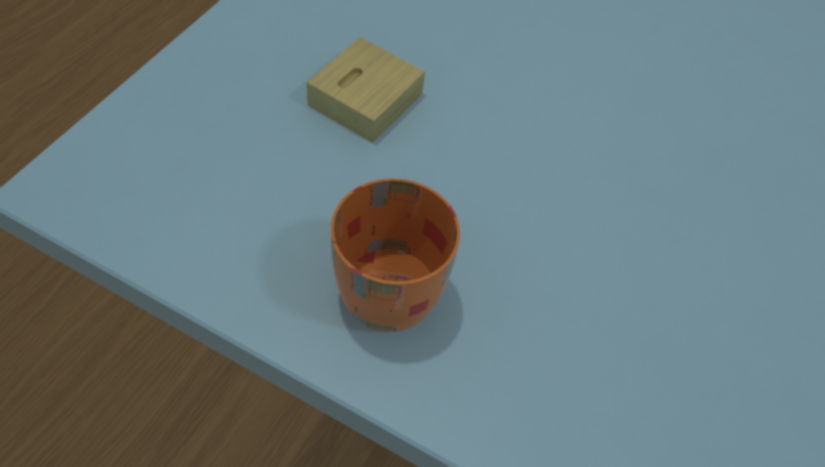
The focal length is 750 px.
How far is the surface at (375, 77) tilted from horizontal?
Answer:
0 deg.
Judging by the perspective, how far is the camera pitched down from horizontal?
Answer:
55 deg.
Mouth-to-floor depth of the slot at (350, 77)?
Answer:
0.5 centimeters.
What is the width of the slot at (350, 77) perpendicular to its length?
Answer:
0.8 centimeters.
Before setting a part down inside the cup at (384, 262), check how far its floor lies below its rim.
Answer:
6.1 centimeters.
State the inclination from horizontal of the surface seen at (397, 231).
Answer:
81 deg.
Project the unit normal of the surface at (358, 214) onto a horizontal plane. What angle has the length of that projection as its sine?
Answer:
87 deg.
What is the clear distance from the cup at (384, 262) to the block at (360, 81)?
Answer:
8.8 centimeters.
